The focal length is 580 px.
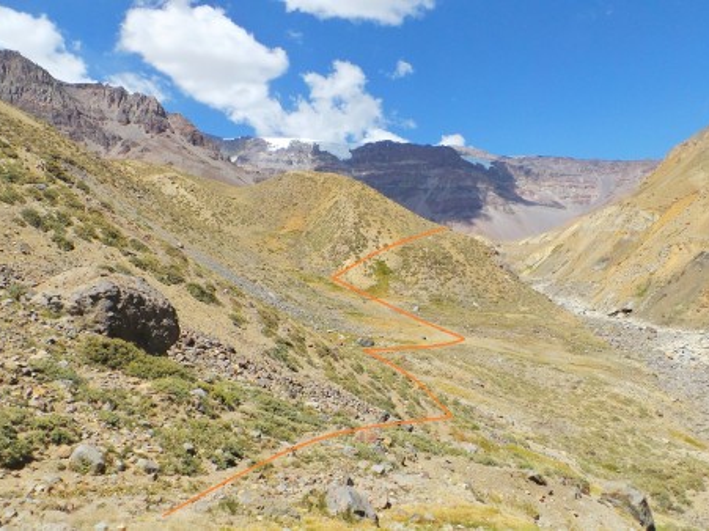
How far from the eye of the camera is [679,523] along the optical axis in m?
26.3

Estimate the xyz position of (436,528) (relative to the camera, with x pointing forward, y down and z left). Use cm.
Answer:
(1599, 726, -226)

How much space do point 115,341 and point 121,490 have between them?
7795 millimetres

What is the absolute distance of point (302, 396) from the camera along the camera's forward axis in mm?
26578

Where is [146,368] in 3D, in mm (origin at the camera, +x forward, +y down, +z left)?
(20712, 3596, 7220)

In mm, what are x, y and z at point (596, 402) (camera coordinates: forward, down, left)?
(45811, 11023, -19398)

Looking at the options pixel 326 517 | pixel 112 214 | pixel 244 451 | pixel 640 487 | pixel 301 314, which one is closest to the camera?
pixel 326 517

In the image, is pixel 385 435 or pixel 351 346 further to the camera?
pixel 351 346

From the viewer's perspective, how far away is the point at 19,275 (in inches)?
932

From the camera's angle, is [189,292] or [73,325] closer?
[73,325]

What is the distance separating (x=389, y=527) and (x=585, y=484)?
13.5 meters

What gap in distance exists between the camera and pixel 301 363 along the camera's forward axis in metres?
31.3

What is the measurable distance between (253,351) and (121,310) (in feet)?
27.5

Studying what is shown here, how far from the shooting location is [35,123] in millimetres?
67996

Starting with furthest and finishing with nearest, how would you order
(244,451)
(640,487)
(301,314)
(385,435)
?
(301,314) → (640,487) → (385,435) → (244,451)

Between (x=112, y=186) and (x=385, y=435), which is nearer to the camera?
(x=385, y=435)

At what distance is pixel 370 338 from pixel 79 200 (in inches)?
1090

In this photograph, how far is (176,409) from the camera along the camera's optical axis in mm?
19059

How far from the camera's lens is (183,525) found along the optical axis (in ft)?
44.2

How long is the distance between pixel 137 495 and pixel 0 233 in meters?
17.8

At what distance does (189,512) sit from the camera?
14.1 metres

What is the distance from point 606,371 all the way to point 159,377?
162ft

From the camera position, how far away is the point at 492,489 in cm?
2069
